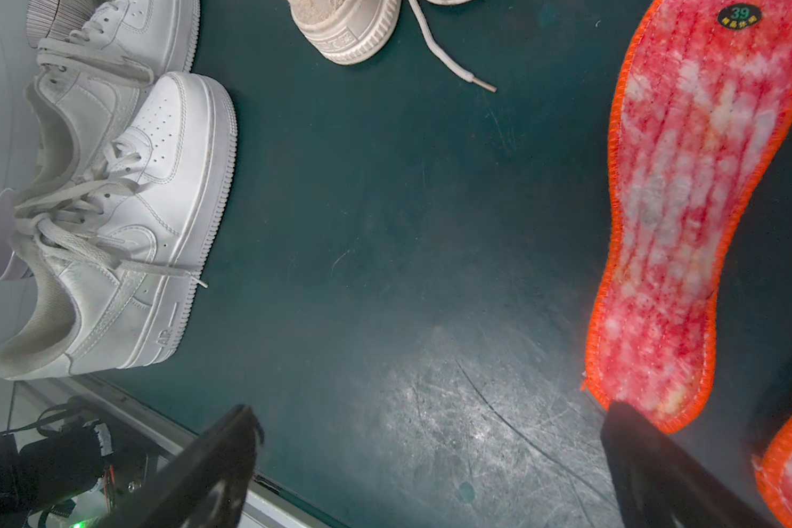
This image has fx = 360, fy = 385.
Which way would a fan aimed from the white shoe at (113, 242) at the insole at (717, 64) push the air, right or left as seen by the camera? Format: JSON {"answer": "right"}
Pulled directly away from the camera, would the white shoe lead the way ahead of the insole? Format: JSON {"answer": "yes"}
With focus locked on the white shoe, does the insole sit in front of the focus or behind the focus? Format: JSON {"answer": "in front of the focus"}
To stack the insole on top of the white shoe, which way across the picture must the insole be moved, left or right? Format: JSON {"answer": "left"}
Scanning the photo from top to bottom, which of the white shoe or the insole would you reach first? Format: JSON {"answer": "the insole"}
